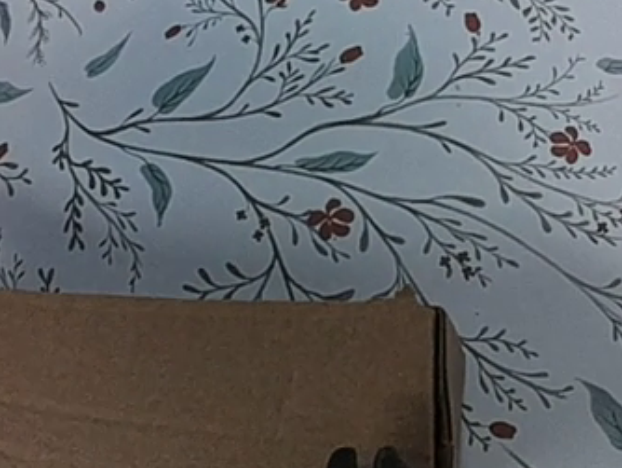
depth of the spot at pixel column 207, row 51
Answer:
I'd estimate 25.7cm.
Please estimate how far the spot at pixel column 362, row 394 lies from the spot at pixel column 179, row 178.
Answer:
roughly 15.2cm
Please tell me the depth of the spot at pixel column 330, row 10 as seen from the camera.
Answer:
The spot at pixel column 330, row 10 sits about 24.8cm away.
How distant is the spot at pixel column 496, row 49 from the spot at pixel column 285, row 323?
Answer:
15.3cm or so.
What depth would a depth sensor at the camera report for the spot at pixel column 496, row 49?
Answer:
Around 22.5cm.
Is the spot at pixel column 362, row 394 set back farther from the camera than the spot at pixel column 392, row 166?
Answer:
no
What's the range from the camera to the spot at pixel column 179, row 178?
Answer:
It's about 24.4cm away.
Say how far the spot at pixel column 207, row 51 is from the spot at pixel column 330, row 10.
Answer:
Approximately 5.5cm.
